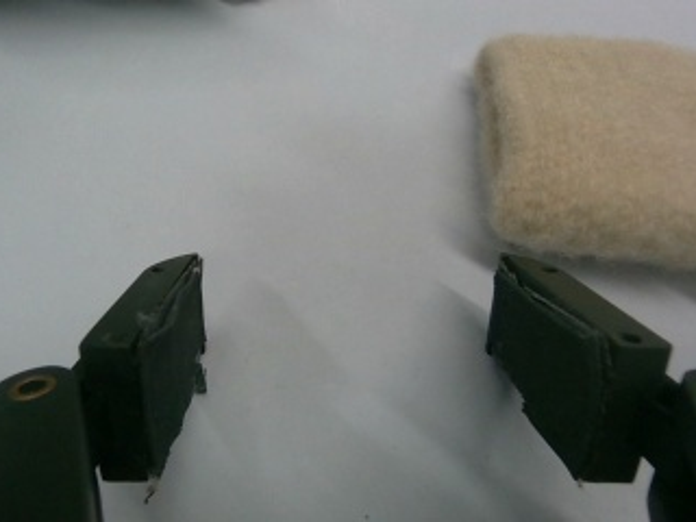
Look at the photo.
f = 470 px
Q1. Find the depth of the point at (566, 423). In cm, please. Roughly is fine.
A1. The depth is 7 centimetres.

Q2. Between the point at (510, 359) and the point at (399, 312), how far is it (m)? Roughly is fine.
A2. Somewhere around 0.03 metres.

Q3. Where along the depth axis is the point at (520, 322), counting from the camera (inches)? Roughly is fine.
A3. Depth: 3 inches.

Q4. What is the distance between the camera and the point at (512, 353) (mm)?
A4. Roughly 88 millimetres.

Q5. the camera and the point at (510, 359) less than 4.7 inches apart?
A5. Yep

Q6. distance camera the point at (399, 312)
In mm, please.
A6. The camera is 114 millimetres from the point at (399, 312).

